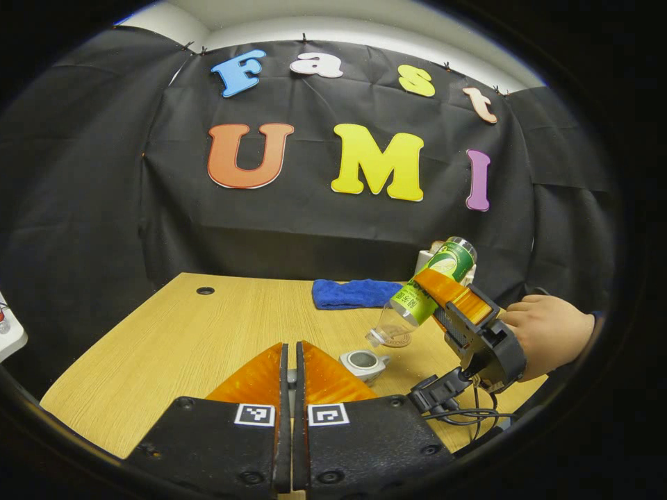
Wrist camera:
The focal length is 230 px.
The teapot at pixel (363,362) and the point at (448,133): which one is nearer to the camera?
teapot at pixel (363,362)

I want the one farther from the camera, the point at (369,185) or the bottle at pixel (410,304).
point at (369,185)

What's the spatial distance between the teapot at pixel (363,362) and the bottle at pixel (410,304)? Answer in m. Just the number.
0.129

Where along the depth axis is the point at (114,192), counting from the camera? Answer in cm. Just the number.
42.7

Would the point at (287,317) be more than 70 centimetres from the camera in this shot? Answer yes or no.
No

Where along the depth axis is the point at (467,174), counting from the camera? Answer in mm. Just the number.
765

